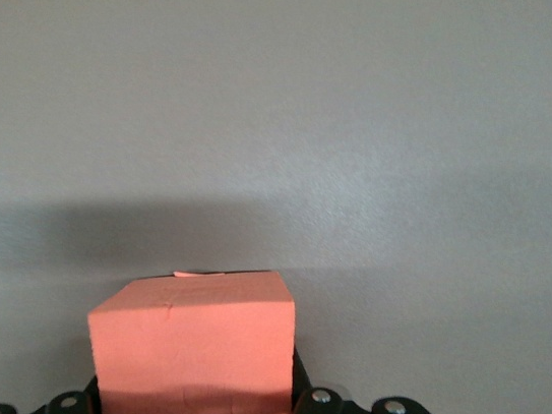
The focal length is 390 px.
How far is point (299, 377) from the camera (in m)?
0.131
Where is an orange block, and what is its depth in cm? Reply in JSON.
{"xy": [192, 350], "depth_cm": 11.9}
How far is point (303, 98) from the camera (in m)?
0.173
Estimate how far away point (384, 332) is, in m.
0.170
